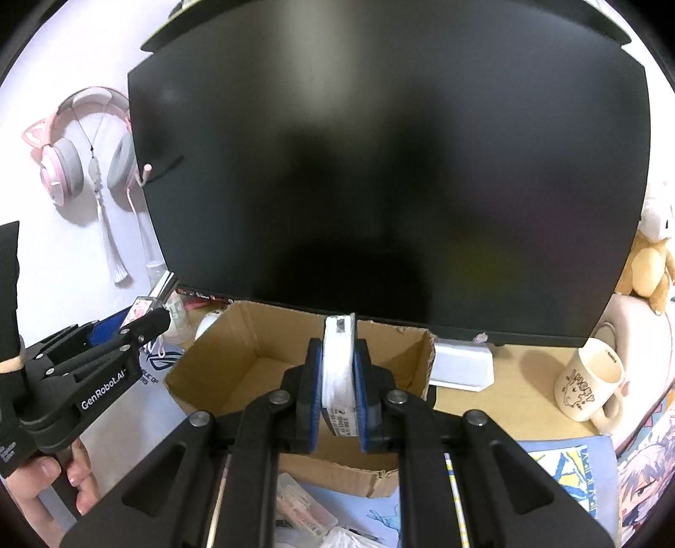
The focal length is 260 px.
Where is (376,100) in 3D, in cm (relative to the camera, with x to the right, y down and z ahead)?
(3.1, -13.8, 16.2)

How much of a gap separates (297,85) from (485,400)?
0.409 meters

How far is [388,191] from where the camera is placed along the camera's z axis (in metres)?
0.203

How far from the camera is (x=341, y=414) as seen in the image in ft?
0.303

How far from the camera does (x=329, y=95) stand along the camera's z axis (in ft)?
0.553

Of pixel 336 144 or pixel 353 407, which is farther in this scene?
pixel 336 144

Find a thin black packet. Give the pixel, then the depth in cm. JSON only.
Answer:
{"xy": [340, 367], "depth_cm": 10.4}

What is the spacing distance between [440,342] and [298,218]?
21.9 cm

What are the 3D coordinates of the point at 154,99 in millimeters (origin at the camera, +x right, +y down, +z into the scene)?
(-217, -216, 194)

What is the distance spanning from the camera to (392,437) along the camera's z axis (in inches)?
2.42

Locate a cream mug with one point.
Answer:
[591,384]

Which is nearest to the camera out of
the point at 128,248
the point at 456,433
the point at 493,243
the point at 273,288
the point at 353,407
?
the point at 456,433

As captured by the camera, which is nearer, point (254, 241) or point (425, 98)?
point (425, 98)

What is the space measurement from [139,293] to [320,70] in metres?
0.481

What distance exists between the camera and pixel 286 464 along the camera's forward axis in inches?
6.60

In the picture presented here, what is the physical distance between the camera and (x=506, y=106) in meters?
0.131

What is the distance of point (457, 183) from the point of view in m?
0.182

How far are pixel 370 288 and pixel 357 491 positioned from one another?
0.646ft

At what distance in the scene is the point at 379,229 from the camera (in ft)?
0.739
